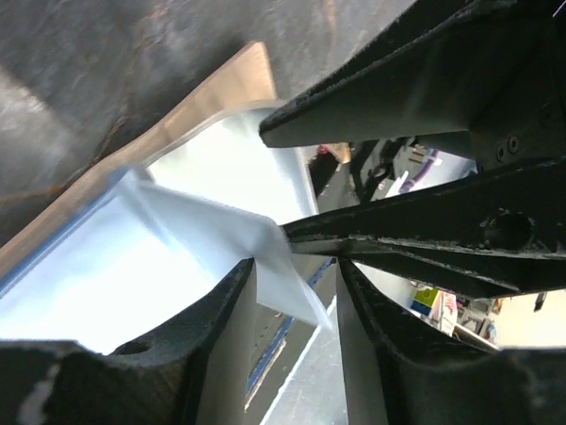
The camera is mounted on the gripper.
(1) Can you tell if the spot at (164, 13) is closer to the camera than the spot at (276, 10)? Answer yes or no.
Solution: yes
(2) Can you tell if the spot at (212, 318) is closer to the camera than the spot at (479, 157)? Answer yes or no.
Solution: yes
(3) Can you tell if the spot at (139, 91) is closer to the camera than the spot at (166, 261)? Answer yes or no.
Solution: yes
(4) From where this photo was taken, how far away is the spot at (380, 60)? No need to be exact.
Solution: Close to 113 millimetres.
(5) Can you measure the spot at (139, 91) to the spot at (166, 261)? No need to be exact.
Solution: Just about 69 millimetres.
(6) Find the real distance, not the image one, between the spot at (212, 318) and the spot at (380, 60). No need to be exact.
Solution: Around 82 millimetres.
